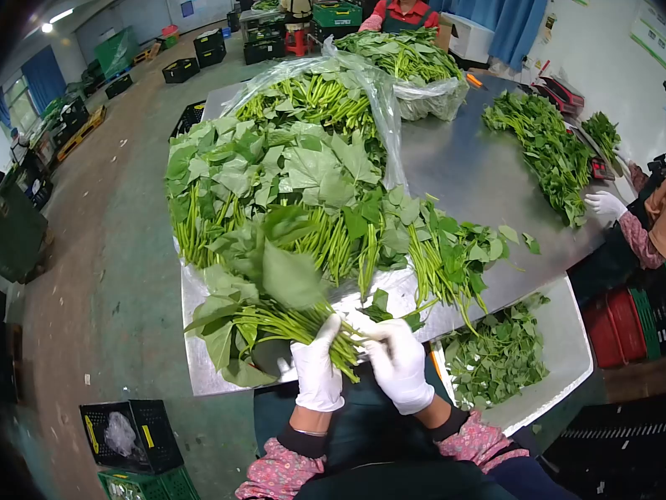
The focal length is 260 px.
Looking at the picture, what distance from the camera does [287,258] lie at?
0.23 meters

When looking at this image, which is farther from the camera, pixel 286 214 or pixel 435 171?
pixel 435 171

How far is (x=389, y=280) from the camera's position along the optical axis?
1.750 feet

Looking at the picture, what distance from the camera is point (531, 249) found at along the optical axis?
0.56 metres

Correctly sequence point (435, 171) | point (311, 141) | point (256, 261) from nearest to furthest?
point (256, 261) < point (311, 141) < point (435, 171)

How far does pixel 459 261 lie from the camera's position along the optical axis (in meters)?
0.51

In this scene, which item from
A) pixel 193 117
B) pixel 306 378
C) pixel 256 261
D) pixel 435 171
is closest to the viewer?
pixel 256 261

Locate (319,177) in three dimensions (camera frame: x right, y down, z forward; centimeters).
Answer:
(-2.1, -11.3, 39.1)

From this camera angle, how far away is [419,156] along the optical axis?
84.5cm

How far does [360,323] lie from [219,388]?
325 mm

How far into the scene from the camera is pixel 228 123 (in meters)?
0.39

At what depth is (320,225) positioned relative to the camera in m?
0.41

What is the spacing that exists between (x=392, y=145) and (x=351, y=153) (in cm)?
17.5

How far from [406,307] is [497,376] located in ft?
2.27

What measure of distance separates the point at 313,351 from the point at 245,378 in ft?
0.33

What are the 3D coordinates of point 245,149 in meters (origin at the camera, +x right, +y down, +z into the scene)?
(-0.145, -0.163, 0.383)

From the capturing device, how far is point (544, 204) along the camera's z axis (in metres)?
0.66

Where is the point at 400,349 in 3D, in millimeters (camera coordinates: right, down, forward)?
(79, 117, 280)

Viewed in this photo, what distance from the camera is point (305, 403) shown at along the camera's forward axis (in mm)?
286

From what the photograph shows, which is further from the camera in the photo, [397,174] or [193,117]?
[193,117]

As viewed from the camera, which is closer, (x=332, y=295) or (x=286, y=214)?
(x=286, y=214)

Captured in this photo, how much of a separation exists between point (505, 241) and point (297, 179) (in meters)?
0.54

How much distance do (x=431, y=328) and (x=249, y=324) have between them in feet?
1.20
